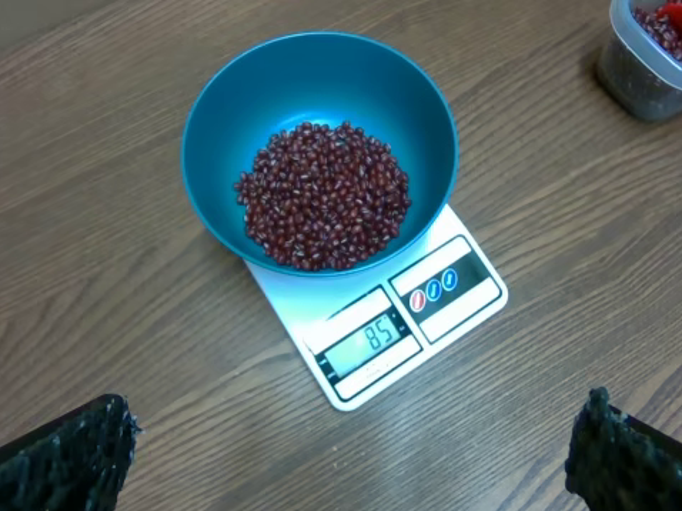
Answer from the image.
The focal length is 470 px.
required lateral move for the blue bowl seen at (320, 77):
left
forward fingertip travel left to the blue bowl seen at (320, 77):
11.3 inches
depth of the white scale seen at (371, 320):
13.0 inches
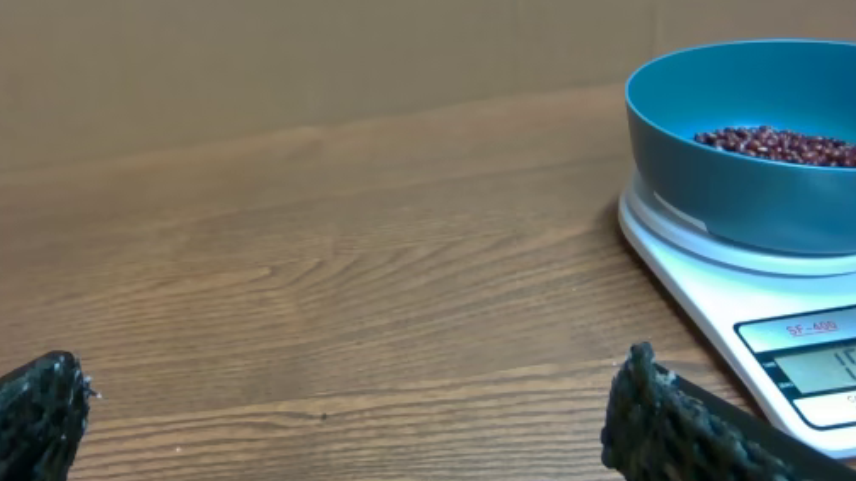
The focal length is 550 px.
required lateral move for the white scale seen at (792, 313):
right
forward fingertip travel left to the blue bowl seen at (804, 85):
10.9 inches
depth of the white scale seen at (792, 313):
10.7 inches
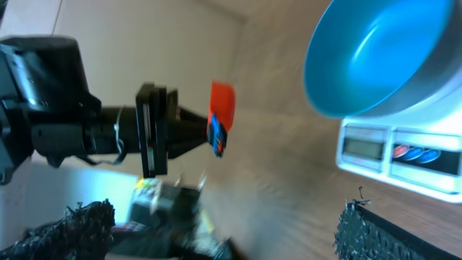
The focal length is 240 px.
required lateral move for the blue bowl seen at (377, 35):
right
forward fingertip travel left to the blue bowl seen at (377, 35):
9.6 inches
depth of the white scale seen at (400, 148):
10.2 inches
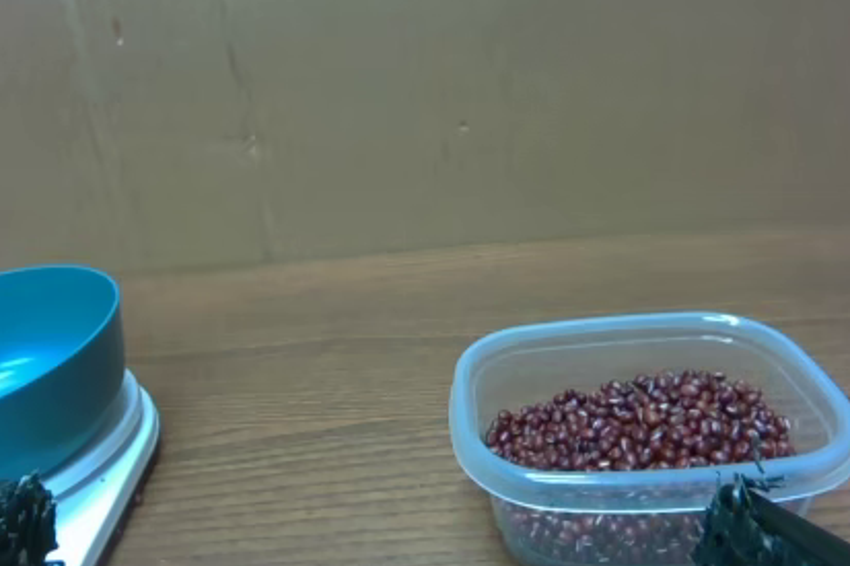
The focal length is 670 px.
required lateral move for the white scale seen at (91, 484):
left
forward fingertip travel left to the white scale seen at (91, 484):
7.9 inches
